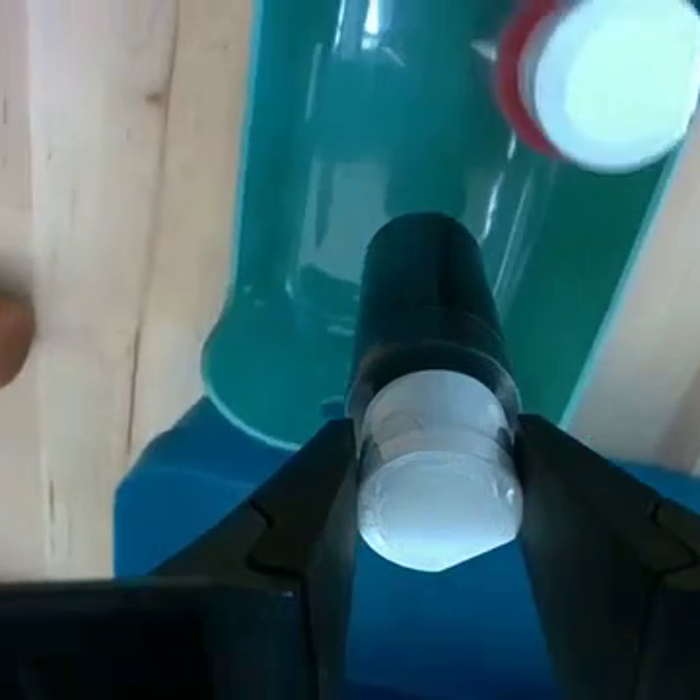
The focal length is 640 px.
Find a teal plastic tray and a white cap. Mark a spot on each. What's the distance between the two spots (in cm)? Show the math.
Teal plastic tray: pixel (380, 142), depth ~ 19.9 cm
White cap: pixel (613, 65), depth ~ 9.5 cm
Gap across the image ~ 4.2 cm
Depth gap = 19.9 - 9.5 = 10.4 cm
Total distance = sqrt(gap across the image**2 + depth gap**2) = sqrt(4.2**2 + 10.4**2) = 11.2 cm
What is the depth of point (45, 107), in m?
0.20
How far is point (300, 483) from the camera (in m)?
0.08
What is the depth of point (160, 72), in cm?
19.6
